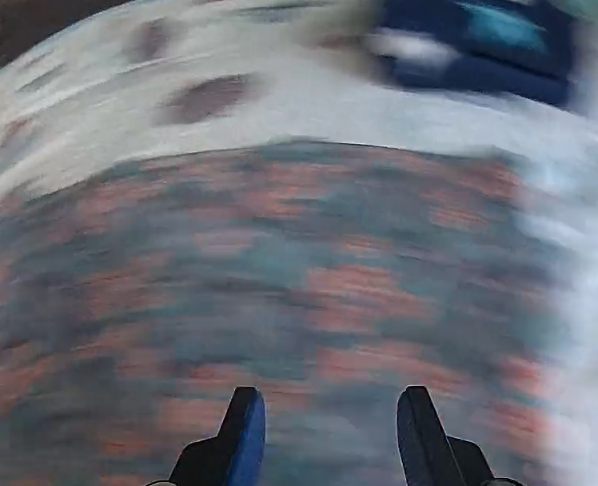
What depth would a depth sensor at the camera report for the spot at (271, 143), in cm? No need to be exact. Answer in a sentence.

The distance between the lens and the spot at (271, 143) is 38 cm.

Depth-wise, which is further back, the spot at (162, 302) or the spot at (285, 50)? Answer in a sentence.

When the spot at (162, 302) and the spot at (285, 50) are compared by camera distance, the farther is the spot at (285, 50).

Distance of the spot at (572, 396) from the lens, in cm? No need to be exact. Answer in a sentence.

The distance from the camera to the spot at (572, 396) is 18 cm.

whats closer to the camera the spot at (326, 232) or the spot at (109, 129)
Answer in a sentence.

For the spot at (326, 232) versus the spot at (109, 129), closer to the camera is the spot at (326, 232).

